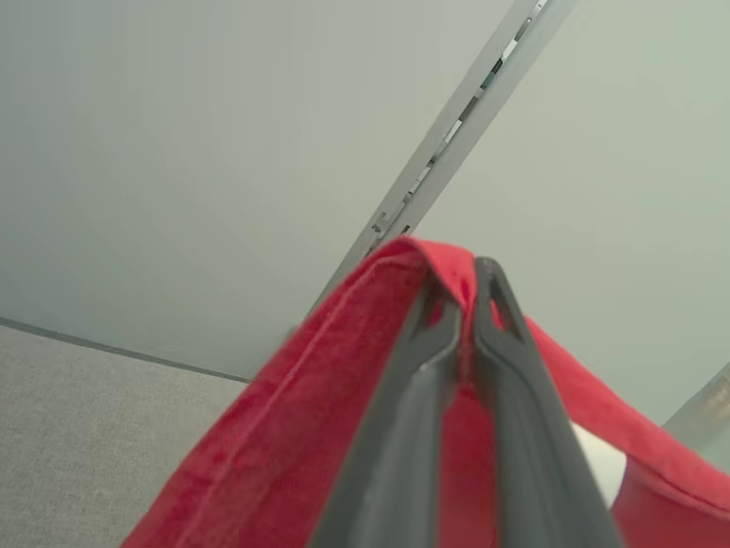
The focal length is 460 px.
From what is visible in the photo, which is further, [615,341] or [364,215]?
[615,341]

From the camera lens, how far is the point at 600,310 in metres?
0.960

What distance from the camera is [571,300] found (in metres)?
0.937

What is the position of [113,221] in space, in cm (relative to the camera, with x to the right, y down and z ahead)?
(-36.9, -8.0, 75.0)

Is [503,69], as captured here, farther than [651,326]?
No

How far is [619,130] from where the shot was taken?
0.748m

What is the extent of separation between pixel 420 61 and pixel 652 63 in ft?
1.327

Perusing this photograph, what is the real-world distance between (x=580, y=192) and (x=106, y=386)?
761 millimetres

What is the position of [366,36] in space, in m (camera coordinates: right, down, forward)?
(0.002, -0.335, 0.640)

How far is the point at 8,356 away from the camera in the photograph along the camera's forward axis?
0.424m

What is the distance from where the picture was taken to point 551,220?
832mm

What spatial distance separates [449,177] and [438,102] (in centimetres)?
12.8

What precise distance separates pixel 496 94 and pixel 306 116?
298 mm

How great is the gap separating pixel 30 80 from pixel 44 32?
0.066m

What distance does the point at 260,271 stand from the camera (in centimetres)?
82.7

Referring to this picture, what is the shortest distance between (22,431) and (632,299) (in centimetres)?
102.1

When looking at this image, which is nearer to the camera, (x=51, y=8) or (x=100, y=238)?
(x=51, y=8)

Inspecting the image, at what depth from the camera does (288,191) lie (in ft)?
2.473

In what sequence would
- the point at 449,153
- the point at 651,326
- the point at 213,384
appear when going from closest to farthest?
the point at 213,384 → the point at 449,153 → the point at 651,326

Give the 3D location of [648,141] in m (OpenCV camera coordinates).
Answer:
(0.518, -0.245, 0.761)

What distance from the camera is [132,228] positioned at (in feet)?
2.488

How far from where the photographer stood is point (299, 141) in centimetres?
71.2

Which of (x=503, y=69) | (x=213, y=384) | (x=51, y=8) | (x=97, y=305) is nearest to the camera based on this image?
(x=213, y=384)
